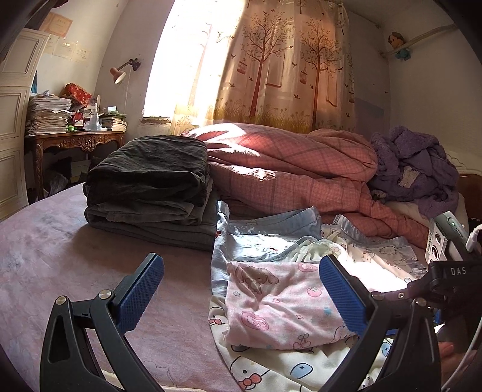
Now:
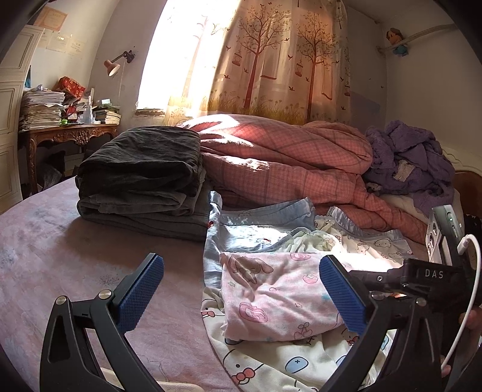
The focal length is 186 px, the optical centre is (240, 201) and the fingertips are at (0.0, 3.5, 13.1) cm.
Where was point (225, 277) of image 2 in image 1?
[230, 287]
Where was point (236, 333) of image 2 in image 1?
[237, 339]
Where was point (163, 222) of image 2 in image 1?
[171, 231]
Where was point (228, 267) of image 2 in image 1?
[234, 277]
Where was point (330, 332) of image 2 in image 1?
[331, 344]
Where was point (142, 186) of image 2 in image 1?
[151, 195]
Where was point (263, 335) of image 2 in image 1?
[263, 343]
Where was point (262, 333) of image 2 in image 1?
[263, 341]
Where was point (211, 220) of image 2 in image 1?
[219, 230]
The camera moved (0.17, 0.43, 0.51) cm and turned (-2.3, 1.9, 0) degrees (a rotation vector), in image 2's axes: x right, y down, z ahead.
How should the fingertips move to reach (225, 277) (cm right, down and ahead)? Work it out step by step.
Same point in image 1: (230, 287)
Lens distortion: small
With the camera's turn undone = (230, 287) rotated by (2.3, -1.9, 0) degrees = (224, 278)
Disparity in x = 224 − 225 = -1 px, too small to triangulate
Depth ≈ 19.2 cm
Right of the camera ≈ -1.6 cm
Down from the camera ≈ 8.4 cm
Offset = (right, down, depth) − fingertips = (-1.6, 8.4, 19.2) − (0.0, 3.5, 13.1) = (-1.6, 4.9, 6.1) cm
Between the fingers? no
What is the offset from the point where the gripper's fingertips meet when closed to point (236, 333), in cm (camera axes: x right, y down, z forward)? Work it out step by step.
Same point in image 1: (237, 339)
Lens distortion: too large to triangulate
Depth ≈ 13.3 cm
Right of the camera ≈ -0.3 cm
Down from the camera ≈ 11.6 cm
Offset = (right, down, depth) − fingertips = (-0.3, 11.6, 13.3) − (0.0, 3.5, 13.1) = (-0.3, 8.1, 0.2) cm
Between the fingers? no
